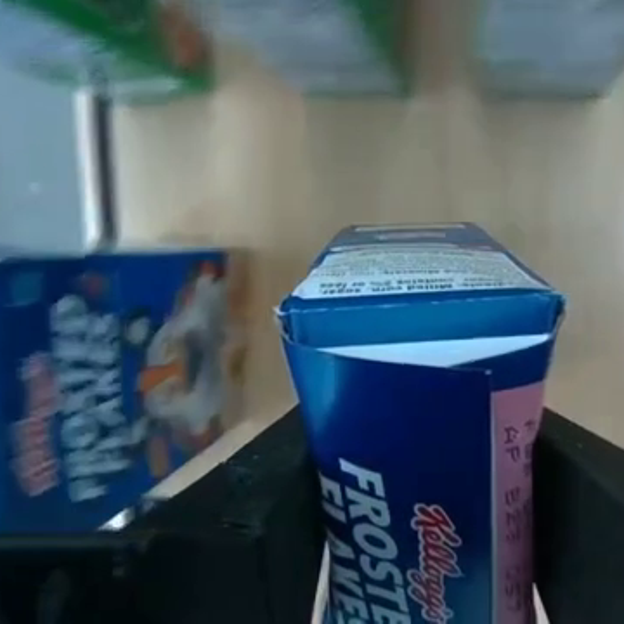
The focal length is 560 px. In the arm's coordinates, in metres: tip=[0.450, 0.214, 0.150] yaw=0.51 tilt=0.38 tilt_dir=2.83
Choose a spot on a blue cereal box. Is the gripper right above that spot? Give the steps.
Blue cereal box: at (418, 318)
Going straight down, the gripper lands at: (418, 415)
Gap right in the picture ≈ 0.006 m
Gap up in the picture ≈ 0.022 m
Picture right, in the arm's axes = (cos(yaw), sin(yaw)) = (cos(0.51), sin(0.51)) = (0.873, 0.488)
Picture up, in the arm's axes = (-sin(yaw), cos(yaw)) = (-0.488, 0.873)
Move = gap right × picture right + gap up × picture up = 0.006 × (0.873, 0.488) + 0.022 × (-0.488, 0.873) = (-0.005, 0.022) m
New position = tip + move = (0.450, 0.214) + (-0.005, 0.022) = (0.445, 0.236) m
Distance to move = √((-0.005)² + 0.022²) = 0.023 m
Lined up (within 0.02 m)? 0.023 ≥ 0.02, so no
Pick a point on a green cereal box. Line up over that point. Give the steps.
Green cereal box: at (330, 42)
Going straight down, the gripper lands at: (418, 415)
Gap right in the picture ≈ -0.030 m
Gap up in the picture ≈ 0.088 m
Picture right, in the arm's axes = (cos(yaw), sin(yaw)) = (cos(0.51), sin(0.51)) = (0.873, 0.488)
Picture up, in the arm's axes = (-sin(yaw), cos(yaw)) = (-0.488, 0.873)
Move = gap right × picture right + gap up × picture up = -0.030 × (0.873, 0.488) + 0.088 × (-0.488, 0.873) = (-0.069, 0.062) m
New position = tip + move = (0.450, 0.214) + (-0.069, 0.062) = (0.381, 0.276) m
Distance to move = √((-0.069)² + 0.062²) = 0.093 m
Lined up to begin with (within 0.02 m)? 0.093 ≥ 0.02, so no
